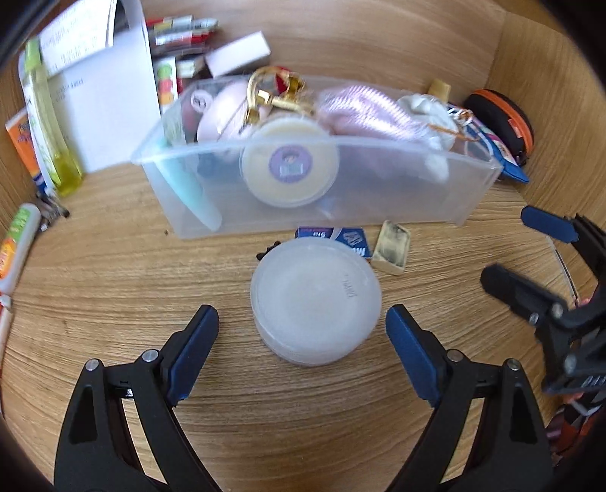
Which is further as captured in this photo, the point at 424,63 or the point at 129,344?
the point at 424,63

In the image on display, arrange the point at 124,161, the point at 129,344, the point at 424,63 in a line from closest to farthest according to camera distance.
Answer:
the point at 129,344 → the point at 124,161 → the point at 424,63

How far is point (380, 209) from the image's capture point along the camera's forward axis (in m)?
0.160

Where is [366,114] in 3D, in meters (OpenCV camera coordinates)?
(0.036, -0.075, 0.115)

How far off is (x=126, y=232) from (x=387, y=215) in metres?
0.208

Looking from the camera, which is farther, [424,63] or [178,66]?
[424,63]

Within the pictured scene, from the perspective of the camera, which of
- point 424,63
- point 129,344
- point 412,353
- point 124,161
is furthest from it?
point 424,63

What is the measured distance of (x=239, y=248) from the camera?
0.499 ft

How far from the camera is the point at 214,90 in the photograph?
0.193 metres

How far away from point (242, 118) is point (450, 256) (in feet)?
0.624

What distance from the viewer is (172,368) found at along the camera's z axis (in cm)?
6.2

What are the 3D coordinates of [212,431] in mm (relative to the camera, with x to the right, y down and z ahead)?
(-45, 94, 82)

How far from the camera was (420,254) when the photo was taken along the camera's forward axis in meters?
0.166

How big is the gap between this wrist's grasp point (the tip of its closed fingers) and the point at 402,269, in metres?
0.069

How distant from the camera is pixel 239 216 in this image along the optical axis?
0.143m

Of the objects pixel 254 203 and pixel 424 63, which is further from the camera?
pixel 424 63

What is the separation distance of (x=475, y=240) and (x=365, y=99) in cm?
17.1

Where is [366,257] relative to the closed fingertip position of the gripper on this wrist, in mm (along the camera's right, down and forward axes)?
(42, -27, 19)

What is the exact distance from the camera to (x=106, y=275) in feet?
0.406

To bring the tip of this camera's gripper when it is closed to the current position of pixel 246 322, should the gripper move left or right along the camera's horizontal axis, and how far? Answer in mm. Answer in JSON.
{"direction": "left", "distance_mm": 31}

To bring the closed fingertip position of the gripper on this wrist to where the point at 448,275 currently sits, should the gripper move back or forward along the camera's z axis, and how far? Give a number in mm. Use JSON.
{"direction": "forward", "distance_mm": 25}

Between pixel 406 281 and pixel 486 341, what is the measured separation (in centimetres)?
8.5

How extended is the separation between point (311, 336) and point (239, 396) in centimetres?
5.1

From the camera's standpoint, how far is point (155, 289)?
125mm

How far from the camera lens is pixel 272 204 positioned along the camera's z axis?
0.459 ft

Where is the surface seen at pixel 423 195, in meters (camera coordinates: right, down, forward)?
(0.088, -0.036, 0.152)
